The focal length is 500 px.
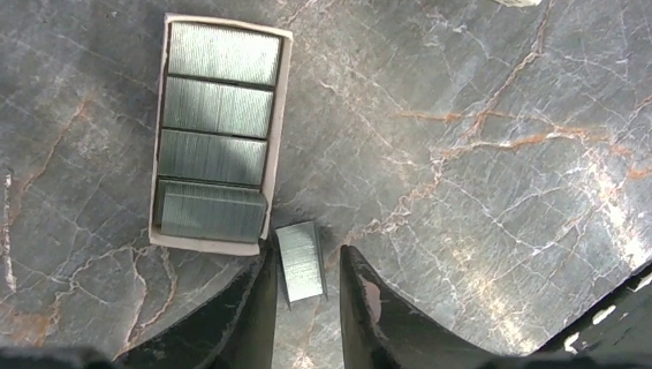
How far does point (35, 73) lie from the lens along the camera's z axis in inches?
4.61

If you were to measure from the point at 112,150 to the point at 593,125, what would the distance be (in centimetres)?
15.2

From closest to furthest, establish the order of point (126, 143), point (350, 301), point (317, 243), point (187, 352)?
point (187, 352)
point (350, 301)
point (126, 143)
point (317, 243)

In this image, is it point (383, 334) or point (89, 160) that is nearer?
point (383, 334)

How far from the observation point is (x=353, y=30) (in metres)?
0.14

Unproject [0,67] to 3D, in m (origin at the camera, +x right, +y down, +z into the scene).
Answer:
(-0.077, -0.028, 0.115)

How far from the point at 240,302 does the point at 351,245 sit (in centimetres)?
6.5

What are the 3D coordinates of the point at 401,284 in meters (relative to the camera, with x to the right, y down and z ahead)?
(0.025, 0.034, 0.168)

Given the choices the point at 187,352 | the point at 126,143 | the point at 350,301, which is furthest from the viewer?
the point at 126,143

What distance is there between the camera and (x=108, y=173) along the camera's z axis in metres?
0.13

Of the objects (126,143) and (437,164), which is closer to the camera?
(126,143)

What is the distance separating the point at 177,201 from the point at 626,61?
148mm

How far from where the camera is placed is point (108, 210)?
0.13 m

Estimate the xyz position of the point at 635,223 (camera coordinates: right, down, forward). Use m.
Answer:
(0.117, 0.015, 0.190)

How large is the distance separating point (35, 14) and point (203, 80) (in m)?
0.04

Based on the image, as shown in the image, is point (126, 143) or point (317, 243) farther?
point (317, 243)

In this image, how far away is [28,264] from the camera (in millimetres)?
131

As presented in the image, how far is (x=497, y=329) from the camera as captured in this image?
187 mm

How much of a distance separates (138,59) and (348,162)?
2.51 inches

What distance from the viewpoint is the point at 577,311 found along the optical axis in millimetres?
197

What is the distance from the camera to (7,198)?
124 millimetres

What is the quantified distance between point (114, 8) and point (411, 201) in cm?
9.9

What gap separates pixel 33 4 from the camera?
0.370 feet
